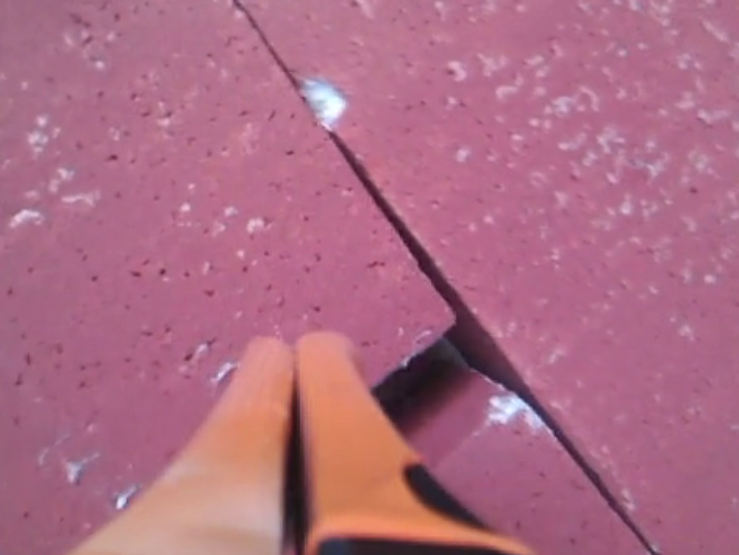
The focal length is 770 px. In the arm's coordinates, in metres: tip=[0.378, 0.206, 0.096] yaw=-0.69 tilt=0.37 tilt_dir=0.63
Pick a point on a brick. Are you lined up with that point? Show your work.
Brick: at (77, 189)
Spot straight below the gripper: (269, 322)
Offset right in the picture ≈ -0.045 m
Offset up in the picture ≈ 0.030 m
Picture right, in the arm's axes = (cos(yaw), sin(yaw)) = (cos(-0.69), sin(-0.69)) = (0.771, -0.637)
Picture up, in the arm's axes = (-sin(yaw), cos(yaw)) = (0.637, 0.771)
Move = offset right × picture right + offset up × picture up = -0.045 × (0.771, -0.637) + 0.030 × (0.637, 0.771) = (-0.016, 0.052) m
Goal = tip + move = (0.378, 0.206) + (-0.016, 0.052) = (0.362, 0.258) m
Length of the move = √((-0.016)² + 0.052²) = 0.054 m
Lined up (within 0.02 m)? 0.054 ≥ 0.02, so no
